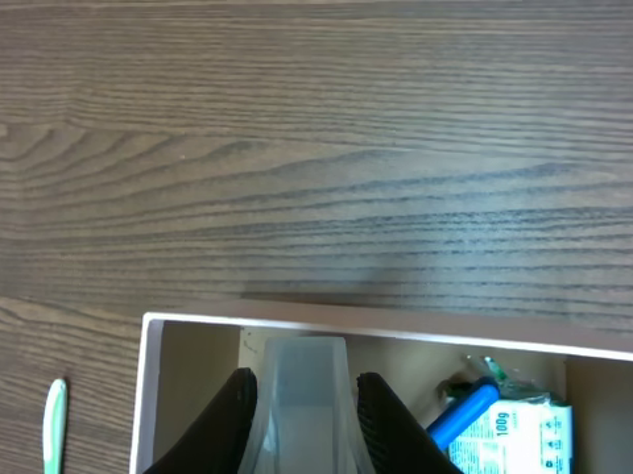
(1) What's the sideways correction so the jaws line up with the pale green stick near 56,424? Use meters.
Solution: I'd say 0.165 m to the left.
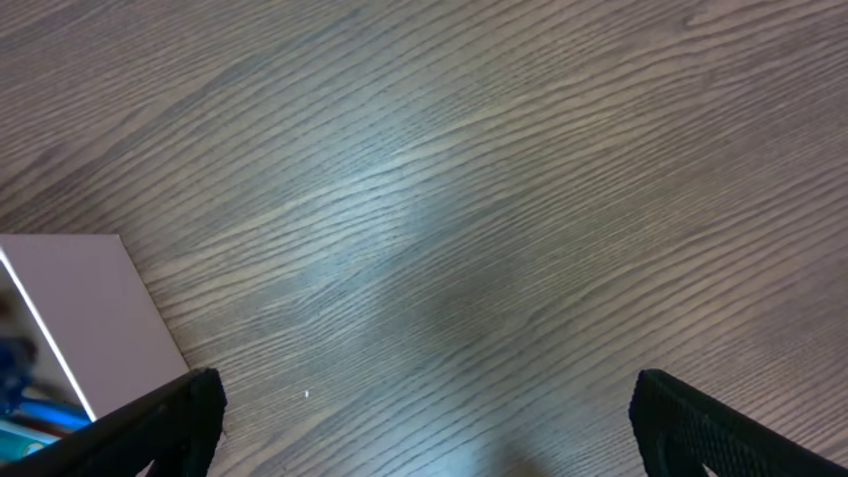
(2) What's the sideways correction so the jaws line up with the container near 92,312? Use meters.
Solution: I'd say 0.211 m to the left.
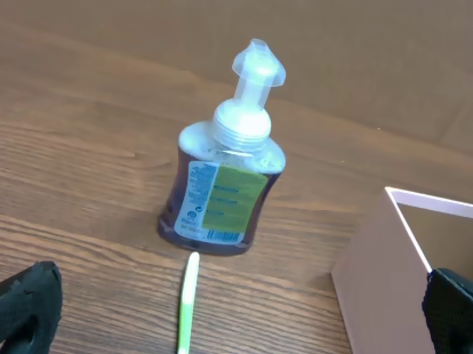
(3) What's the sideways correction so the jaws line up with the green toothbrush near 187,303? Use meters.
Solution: I'd say 0.040 m to the left.
